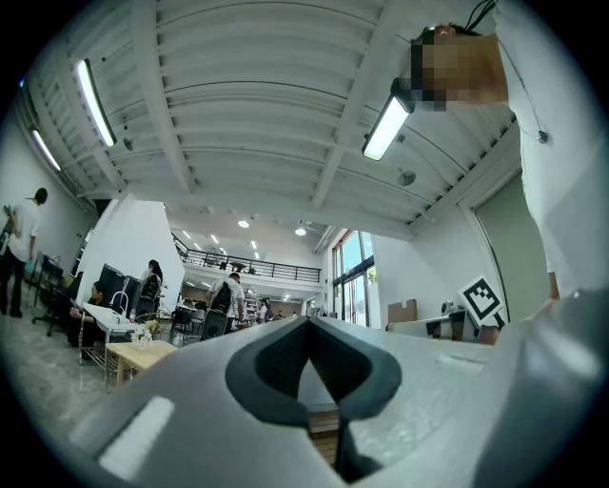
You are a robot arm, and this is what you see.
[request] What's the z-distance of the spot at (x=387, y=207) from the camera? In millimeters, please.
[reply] 1659 millimeters.
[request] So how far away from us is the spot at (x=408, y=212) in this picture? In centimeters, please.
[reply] The depth is 167.9 centimeters.
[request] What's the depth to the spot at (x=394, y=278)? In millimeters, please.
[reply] It's 2187 millimeters away.
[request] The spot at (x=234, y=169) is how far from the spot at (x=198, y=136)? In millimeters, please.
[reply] Looks like 483 millimeters.
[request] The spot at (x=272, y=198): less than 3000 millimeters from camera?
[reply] yes
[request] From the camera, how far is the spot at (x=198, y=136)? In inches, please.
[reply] The camera is 37.6 inches from the spot at (x=198, y=136).
